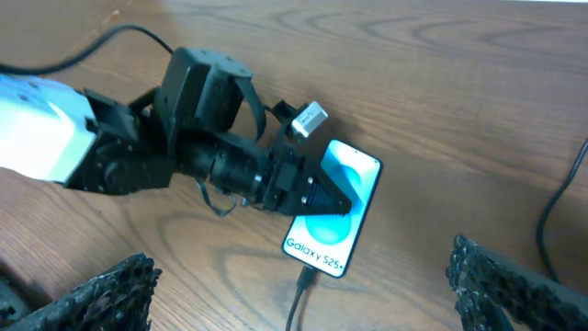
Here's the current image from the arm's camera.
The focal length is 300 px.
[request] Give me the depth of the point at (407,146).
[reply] Roughly 395 mm.
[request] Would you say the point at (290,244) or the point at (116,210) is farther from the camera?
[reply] The point at (116,210).
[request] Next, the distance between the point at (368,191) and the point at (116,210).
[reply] Roughly 377 mm.
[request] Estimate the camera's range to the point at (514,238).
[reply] Roughly 309 mm.
